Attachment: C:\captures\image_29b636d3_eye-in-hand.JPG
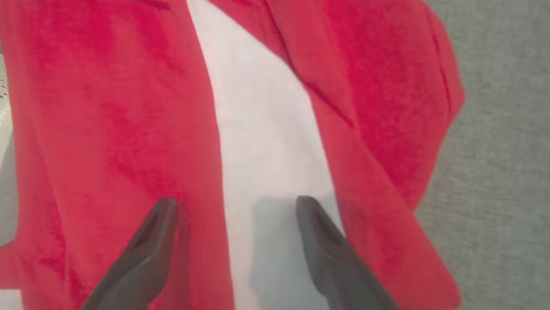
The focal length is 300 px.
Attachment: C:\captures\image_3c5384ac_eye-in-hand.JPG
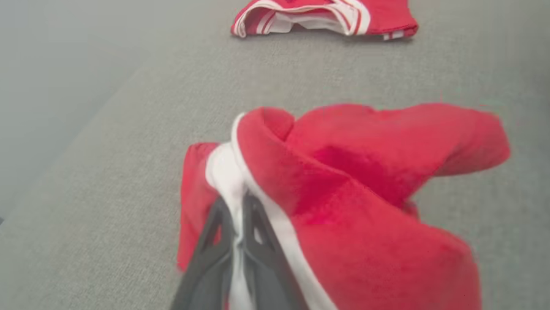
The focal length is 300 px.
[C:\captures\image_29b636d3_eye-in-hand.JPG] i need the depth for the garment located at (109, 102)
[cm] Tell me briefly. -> 15 cm from the camera.
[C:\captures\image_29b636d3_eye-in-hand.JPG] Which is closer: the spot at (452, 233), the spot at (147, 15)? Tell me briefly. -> Closer: the spot at (452, 233)
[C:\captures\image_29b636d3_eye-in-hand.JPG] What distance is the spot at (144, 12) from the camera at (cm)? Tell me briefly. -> Close to 16 cm.
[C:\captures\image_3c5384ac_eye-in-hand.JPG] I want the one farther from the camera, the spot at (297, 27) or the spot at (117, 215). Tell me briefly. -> The spot at (297, 27), by depth.
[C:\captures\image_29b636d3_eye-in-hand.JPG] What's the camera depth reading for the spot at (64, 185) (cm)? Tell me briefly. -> It's roughly 13 cm from the lens.
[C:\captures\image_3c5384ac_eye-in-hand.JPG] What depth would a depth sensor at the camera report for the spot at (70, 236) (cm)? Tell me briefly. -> I'd estimate 21 cm.
